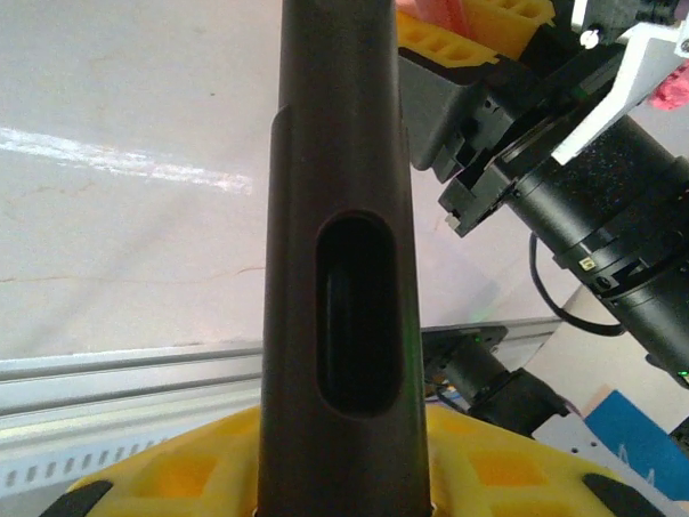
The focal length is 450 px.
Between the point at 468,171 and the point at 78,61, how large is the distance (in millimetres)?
158

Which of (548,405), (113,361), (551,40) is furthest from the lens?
(548,405)

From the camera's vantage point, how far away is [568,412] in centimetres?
45.2

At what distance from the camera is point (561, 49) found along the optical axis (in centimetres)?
18.1

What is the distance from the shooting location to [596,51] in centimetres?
16.5

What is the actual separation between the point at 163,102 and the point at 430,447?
0.182 meters

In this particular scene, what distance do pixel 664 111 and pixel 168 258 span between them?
1.690 ft

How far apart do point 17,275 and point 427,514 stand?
0.219m

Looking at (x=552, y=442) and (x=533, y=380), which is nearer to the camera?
(x=552, y=442)

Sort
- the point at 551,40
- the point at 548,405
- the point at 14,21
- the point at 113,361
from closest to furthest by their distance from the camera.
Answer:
the point at 14,21 < the point at 551,40 < the point at 113,361 < the point at 548,405

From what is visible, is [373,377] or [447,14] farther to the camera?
[447,14]

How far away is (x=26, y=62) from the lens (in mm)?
160

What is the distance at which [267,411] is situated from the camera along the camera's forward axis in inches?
2.63

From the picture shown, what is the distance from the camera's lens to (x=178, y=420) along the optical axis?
341 millimetres

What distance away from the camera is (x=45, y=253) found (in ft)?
0.678

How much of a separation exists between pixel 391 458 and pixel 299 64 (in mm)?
66

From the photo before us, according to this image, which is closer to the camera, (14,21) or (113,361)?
(14,21)

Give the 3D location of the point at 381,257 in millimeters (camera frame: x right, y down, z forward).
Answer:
(6, 0, 73)

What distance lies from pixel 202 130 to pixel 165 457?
0.569 ft

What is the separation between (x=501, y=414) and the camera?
468 millimetres

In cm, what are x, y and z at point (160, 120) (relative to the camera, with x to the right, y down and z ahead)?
(-8.2, -6.2, 19.9)

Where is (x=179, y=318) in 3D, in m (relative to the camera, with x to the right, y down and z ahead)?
(-0.104, 0.038, 0.280)

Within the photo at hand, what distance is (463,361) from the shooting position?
1.707 ft
